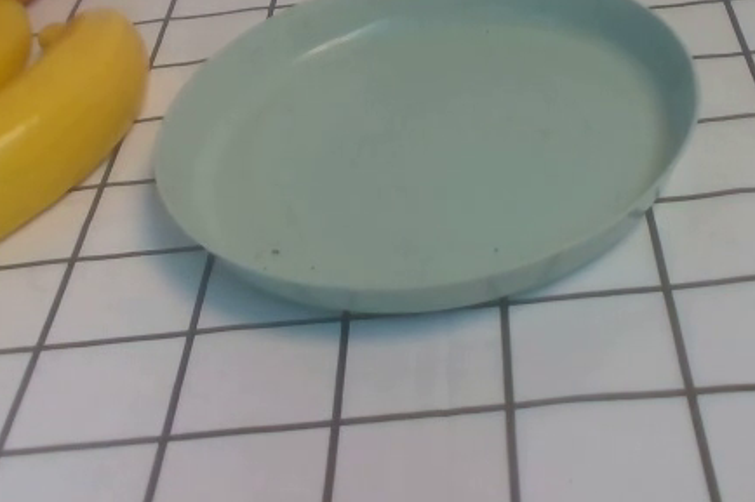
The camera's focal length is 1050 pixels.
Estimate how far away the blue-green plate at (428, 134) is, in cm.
36.9
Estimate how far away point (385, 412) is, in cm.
30.6
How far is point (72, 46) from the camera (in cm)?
40.9
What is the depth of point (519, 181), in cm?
37.1
